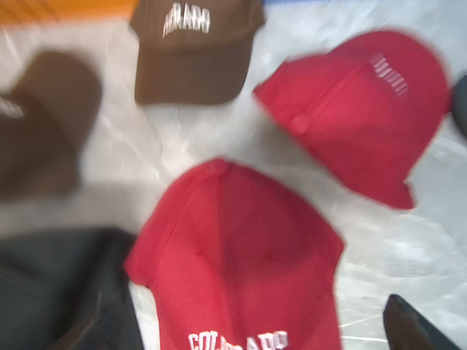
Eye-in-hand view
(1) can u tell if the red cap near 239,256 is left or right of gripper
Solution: left
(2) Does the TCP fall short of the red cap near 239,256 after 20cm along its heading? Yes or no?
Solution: no
